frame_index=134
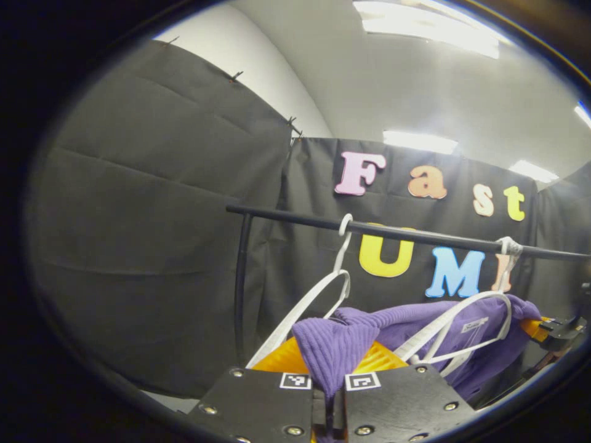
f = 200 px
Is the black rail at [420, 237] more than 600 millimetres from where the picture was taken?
no
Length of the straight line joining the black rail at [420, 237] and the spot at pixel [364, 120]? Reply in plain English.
The black rail at [420, 237] and the spot at pixel [364, 120] sit about 3033 millimetres from each other.
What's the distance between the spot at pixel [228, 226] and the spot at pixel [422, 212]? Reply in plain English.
Measured in 3D, the distance from the spot at pixel [228, 226] to the spot at pixel [422, 212] is 1029 millimetres.
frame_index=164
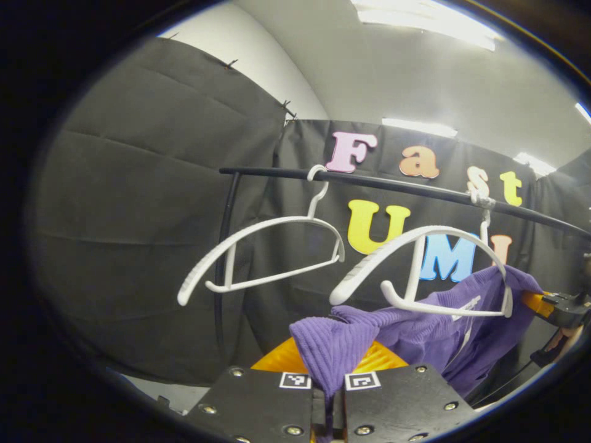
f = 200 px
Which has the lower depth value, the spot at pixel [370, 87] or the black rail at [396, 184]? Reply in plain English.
Of the spot at pixel [370, 87] and the black rail at [396, 184], the shallower in depth is the black rail at [396, 184].
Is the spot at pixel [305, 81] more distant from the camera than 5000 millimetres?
no
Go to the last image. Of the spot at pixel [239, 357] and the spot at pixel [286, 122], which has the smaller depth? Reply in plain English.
Looking at the spot at pixel [239, 357] and the spot at pixel [286, 122], what sits nearer the lens is the spot at pixel [239, 357].
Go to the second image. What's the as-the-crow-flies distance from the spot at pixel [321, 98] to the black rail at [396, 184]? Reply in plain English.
Between the spot at pixel [321, 98] and the black rail at [396, 184], the distance is 3066 millimetres.
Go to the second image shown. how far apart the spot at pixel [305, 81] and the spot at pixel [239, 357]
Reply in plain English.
Between the spot at pixel [305, 81] and the spot at pixel [239, 357], the distance is 3170 millimetres.
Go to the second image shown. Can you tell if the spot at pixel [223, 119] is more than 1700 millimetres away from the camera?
no
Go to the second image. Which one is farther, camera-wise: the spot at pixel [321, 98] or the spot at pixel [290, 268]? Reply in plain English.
From the camera's viewpoint, the farther of the spot at pixel [321, 98] and the spot at pixel [290, 268] is the spot at pixel [321, 98].
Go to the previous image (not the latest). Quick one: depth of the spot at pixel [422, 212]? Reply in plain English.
Looking through the camera, the spot at pixel [422, 212] is about 941 millimetres away.
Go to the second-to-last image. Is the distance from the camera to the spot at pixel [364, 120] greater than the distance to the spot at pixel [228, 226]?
yes
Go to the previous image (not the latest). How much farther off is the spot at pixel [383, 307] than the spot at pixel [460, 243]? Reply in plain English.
The distance from the camera to the spot at pixel [383, 307] minus the distance to the spot at pixel [460, 243] comes out to 658 millimetres.
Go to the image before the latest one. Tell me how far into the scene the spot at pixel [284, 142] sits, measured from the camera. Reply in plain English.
In camera coordinates, the spot at pixel [284, 142] has a depth of 1256 millimetres.
